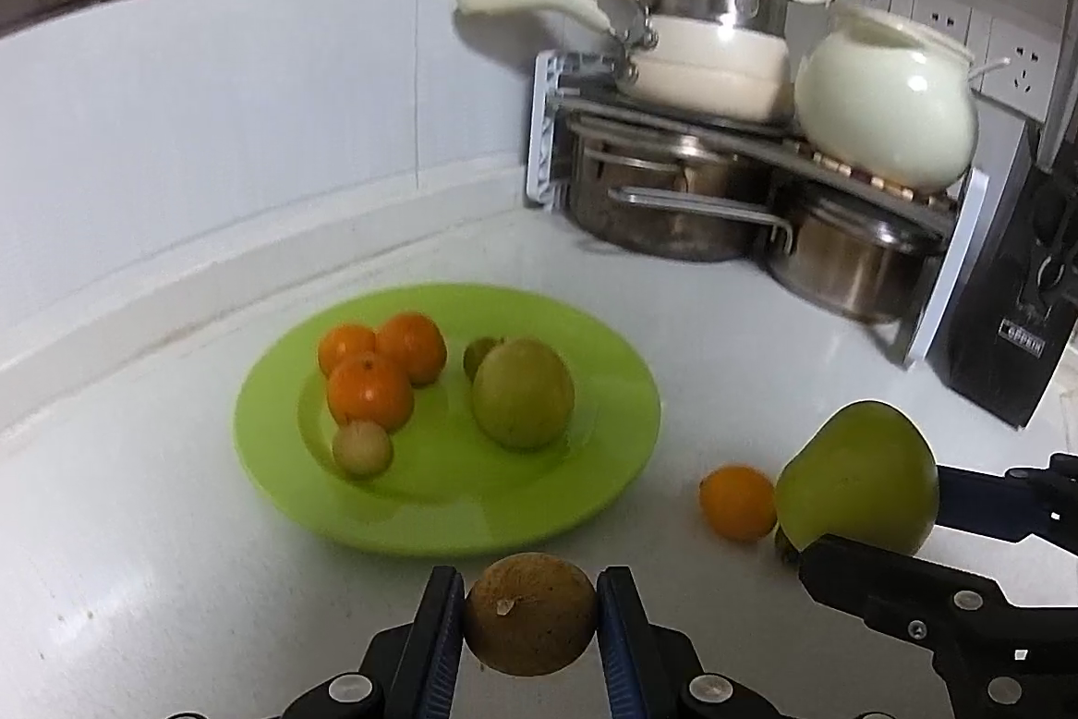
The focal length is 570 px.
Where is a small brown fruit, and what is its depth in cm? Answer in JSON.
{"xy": [533, 609], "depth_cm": 10.7}
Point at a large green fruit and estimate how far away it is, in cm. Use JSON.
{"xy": [861, 480], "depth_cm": 12.4}
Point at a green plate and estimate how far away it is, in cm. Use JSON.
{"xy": [451, 496], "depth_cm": 25.1}
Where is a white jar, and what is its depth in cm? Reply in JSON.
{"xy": [882, 96], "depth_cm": 28.6}
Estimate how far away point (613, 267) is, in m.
0.46
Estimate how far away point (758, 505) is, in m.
0.23
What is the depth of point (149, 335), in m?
0.33
